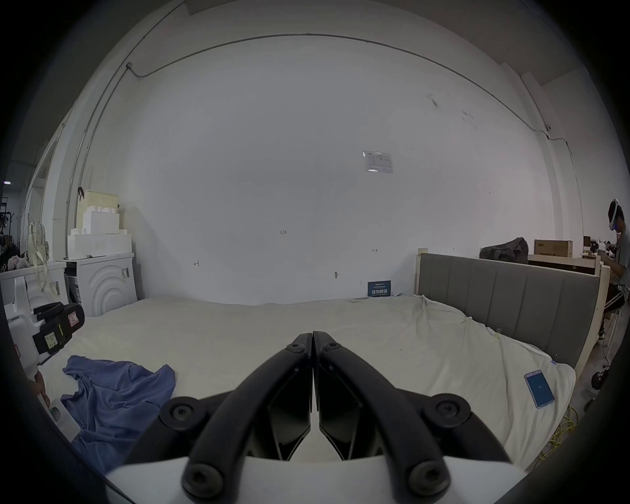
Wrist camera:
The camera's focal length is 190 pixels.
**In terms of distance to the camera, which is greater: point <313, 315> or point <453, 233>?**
point <453, 233>

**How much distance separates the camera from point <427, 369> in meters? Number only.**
0.43

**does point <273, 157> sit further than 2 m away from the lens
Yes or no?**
no

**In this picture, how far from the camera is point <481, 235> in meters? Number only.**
1.31

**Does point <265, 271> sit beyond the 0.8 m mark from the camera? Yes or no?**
yes

